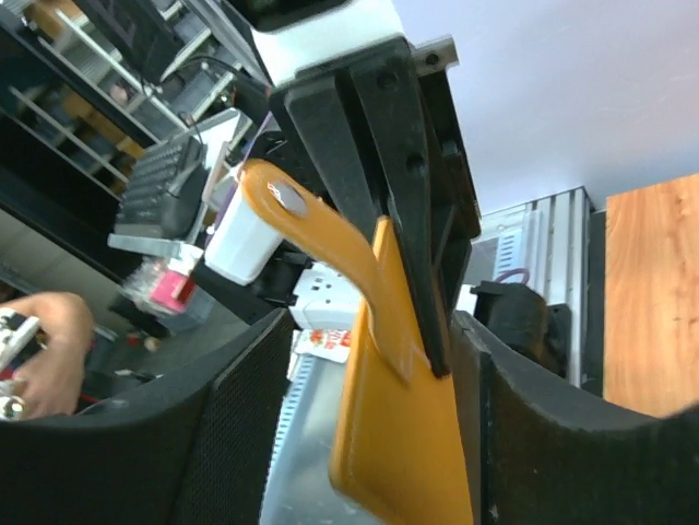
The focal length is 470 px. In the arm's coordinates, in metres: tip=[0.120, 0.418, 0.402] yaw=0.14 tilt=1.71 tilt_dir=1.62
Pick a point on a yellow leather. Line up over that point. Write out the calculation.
Yellow leather: pixel (395, 456)
Where the gripper would land: (410, 360)
Offset right in the picture ≈ 0.000 m
Offset up in the picture ≈ -0.039 m
Picture right, in the arm's axes = (cos(yaw), sin(yaw)) = (cos(0.14), sin(0.14)) = (0.990, 0.140)
Picture up, in the arm's axes = (-sin(yaw), cos(yaw)) = (-0.140, 0.990)
Move = offset right * picture right + offset up * picture up = 0.000 * (0.990, 0.140) + (-0.039) * (-0.140, 0.990) = (0.005, -0.039) m
Target = tip + move = (0.120, 0.418) + (0.005, -0.039) = (0.125, 0.379) m
Length of the move = sqrt(0.005^2 + (-0.039)^2) = 0.039 m
Already lined up (within 0.02 m)? 0.039 >= 0.02, so no
